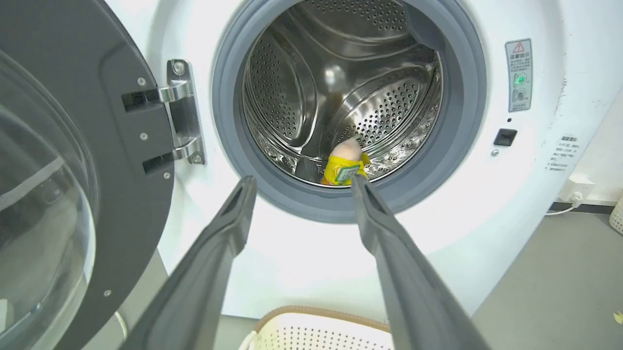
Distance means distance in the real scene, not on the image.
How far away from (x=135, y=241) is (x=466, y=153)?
1.470 feet

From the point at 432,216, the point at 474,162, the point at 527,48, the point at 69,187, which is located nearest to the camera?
the point at 69,187

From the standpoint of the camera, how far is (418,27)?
28.1 cm

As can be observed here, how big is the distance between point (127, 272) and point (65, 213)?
0.12m

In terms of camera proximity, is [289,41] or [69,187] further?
[289,41]

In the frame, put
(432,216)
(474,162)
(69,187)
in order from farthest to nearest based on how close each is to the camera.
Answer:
(432,216) → (474,162) → (69,187)

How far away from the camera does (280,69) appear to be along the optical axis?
0.37m

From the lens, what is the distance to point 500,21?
24.3 centimetres

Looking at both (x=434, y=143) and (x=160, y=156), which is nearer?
(x=160, y=156)

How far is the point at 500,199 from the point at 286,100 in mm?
357

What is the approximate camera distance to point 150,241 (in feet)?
1.04

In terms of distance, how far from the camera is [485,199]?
13.59 inches

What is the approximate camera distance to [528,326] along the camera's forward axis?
566 mm

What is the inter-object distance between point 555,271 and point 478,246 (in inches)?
23.18

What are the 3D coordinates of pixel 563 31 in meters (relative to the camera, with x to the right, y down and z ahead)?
(0.259, -0.161, 0.227)

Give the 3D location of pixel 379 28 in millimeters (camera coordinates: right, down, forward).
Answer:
(93, -218, 322)

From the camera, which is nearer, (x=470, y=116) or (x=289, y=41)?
(x=470, y=116)

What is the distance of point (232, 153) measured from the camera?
0.36 meters

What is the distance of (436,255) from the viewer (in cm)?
39.3

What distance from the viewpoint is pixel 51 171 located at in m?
0.20

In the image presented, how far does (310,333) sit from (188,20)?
531 millimetres

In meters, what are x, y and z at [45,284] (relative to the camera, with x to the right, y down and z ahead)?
(-0.277, 0.101, 0.235)

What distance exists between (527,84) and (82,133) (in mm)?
486
